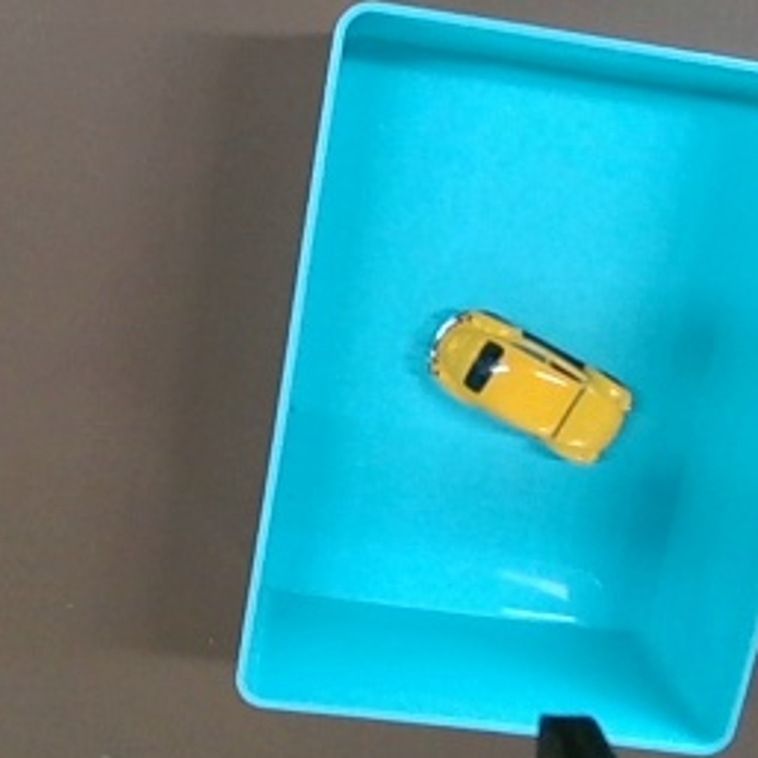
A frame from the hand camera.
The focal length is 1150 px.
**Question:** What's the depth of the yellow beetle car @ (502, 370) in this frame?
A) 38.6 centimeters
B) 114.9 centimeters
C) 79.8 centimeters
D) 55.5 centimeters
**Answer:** D

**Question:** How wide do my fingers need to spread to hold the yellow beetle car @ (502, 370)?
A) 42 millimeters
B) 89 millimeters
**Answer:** A

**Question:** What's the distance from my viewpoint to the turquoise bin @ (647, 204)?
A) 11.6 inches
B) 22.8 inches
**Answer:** B

